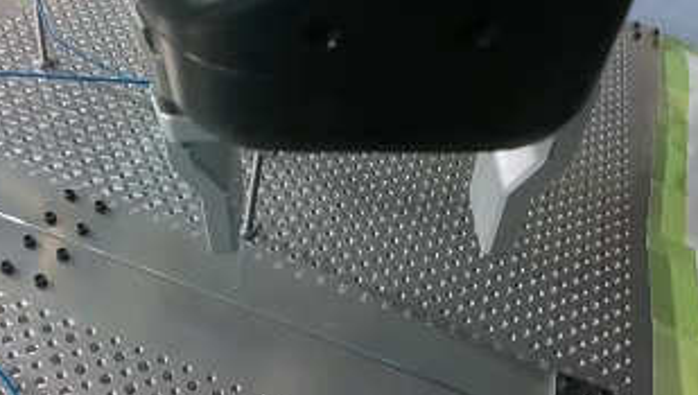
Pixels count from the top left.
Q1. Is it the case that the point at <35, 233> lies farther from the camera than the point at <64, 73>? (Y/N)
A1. N

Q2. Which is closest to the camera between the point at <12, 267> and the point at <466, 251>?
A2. The point at <12, 267>

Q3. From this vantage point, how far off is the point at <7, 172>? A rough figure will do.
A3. Roughly 608 millimetres

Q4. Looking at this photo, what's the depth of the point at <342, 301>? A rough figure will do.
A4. Roughly 591 millimetres

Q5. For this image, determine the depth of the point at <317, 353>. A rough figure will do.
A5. Roughly 551 millimetres

